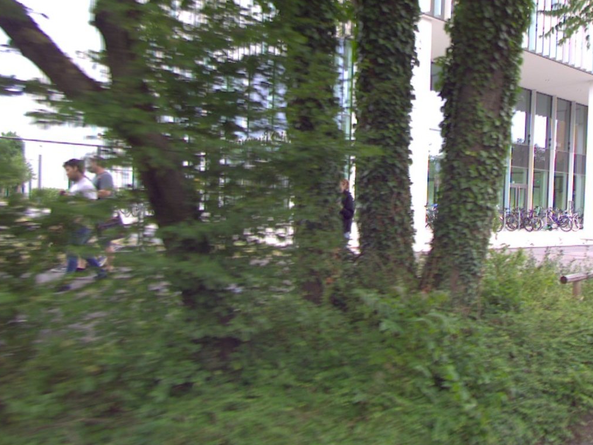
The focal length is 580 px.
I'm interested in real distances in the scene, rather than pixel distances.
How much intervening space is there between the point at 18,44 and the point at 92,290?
4.24 ft

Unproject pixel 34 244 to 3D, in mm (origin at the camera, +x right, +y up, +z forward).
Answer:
(-1449, -115, 3348)

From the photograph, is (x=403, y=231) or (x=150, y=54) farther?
(x=403, y=231)

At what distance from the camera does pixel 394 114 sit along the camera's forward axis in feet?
17.2

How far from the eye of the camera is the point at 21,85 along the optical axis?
2826mm

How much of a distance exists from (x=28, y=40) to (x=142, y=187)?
971mm

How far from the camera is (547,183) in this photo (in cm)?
3561

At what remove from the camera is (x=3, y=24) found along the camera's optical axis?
2571mm

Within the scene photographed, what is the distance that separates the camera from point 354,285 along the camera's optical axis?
4742 mm

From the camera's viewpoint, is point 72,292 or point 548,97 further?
point 548,97

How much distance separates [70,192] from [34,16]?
154cm

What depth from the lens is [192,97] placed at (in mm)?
3369

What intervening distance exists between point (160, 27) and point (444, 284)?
9.18ft

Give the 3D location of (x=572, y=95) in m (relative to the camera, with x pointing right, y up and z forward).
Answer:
(17.47, 7.76, 35.44)

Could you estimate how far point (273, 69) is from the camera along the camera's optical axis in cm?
329

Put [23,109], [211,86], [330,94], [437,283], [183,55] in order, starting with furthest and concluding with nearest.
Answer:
[330,94] > [437,283] > [211,86] > [183,55] > [23,109]

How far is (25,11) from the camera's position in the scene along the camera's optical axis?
2558 mm

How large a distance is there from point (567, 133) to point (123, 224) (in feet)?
128

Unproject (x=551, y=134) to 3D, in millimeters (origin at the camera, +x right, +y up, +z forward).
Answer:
(16036, 5327, 35252)

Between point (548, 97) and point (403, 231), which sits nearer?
point (403, 231)

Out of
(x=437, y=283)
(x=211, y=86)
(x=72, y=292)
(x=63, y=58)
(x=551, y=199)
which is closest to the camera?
(x=63, y=58)

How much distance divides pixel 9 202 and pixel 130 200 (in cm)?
72

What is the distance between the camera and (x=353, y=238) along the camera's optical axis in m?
5.24
